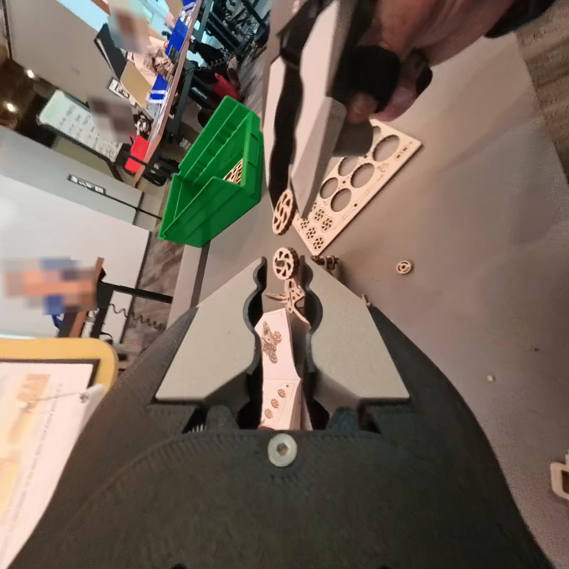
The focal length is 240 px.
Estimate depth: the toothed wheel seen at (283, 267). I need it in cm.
about 23.7 cm
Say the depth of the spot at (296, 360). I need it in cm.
about 29.6 cm
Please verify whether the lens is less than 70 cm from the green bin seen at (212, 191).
yes
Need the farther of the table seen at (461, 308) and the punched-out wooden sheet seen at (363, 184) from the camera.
the punched-out wooden sheet
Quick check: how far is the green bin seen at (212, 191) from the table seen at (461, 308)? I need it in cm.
about 40.5 cm
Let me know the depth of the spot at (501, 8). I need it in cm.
about 14.2 cm
